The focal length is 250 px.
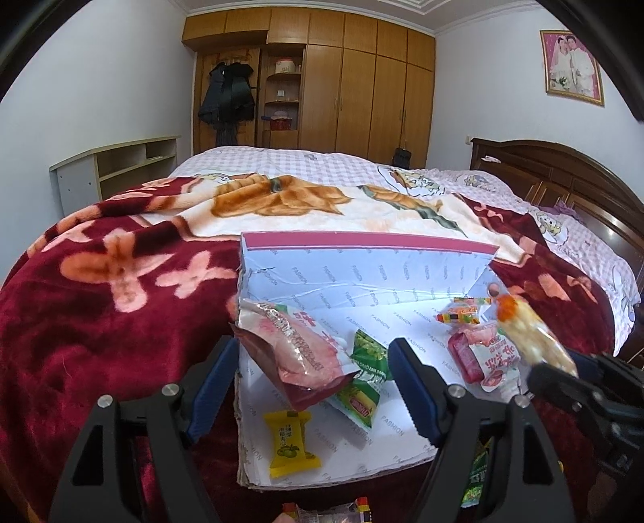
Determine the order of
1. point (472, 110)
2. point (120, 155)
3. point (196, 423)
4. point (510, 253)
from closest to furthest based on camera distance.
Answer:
point (196, 423), point (510, 253), point (120, 155), point (472, 110)

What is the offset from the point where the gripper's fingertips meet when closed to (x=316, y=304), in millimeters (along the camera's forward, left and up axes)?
(109, -5, 6)

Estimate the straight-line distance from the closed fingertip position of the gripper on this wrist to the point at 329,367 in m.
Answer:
0.019

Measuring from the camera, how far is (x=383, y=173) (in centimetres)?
85.6

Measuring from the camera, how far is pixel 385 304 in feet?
0.841

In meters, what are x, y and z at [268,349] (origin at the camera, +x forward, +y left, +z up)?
(0.121, 0.022, -0.038)

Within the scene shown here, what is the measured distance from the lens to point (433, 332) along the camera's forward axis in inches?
9.09

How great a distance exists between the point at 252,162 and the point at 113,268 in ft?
2.367

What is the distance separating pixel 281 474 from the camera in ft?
0.385

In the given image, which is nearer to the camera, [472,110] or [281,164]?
[281,164]

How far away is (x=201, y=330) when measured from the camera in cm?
18.9

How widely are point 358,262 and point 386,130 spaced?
289.1 cm

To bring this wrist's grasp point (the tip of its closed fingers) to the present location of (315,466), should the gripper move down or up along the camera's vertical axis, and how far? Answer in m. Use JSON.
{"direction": "down", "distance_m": 0.088}

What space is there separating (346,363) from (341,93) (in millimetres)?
2901

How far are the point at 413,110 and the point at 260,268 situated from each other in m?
3.128

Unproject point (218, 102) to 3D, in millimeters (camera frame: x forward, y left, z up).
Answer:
(2292, 1124, 2084)

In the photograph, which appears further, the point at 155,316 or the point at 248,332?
the point at 155,316

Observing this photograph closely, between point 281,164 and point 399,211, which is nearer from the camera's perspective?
point 399,211

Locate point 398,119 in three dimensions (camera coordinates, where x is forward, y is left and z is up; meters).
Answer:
(2.346, -1.027, 1.824)

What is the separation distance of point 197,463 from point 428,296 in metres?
0.279

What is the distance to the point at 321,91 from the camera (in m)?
2.139

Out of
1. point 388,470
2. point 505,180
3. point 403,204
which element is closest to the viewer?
point 388,470

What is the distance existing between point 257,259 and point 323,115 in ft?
8.983

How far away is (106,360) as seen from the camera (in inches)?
5.69

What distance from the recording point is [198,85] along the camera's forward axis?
228.5 cm

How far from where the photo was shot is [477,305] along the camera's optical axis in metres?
0.224

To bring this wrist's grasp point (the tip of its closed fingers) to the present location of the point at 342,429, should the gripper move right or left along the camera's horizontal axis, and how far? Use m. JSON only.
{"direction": "right", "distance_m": 0.023}
